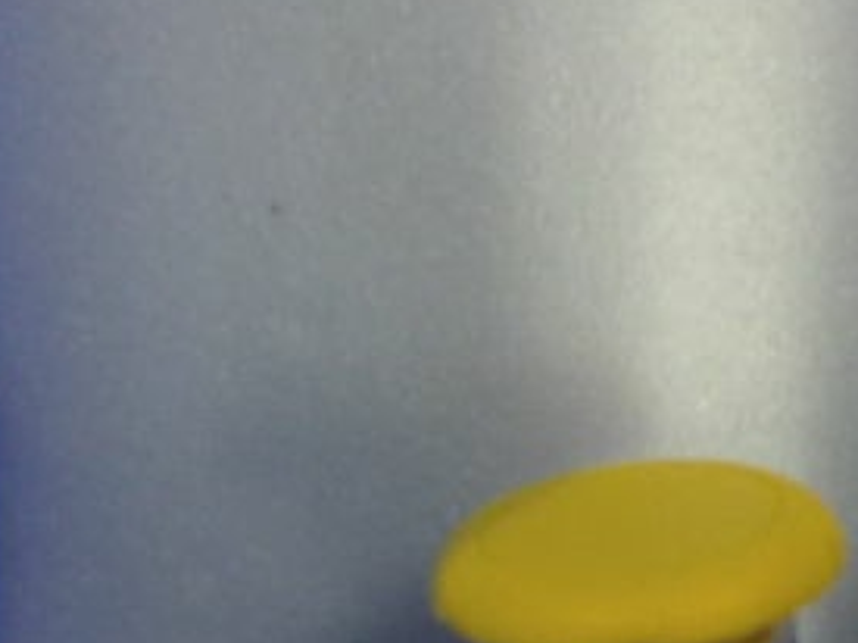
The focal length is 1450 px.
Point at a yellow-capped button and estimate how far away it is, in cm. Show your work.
Pixel: (622, 569)
Edges: (438, 572), (837, 572)
Apparent size = 837 - 438 = 399 px
Real size ≈ 4.0 cm
Distance = focal length · real size / apparent size = 1450 · 4.0 / 399 = 14.5 cm
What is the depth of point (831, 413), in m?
0.170
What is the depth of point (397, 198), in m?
0.165
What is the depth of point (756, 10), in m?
0.164
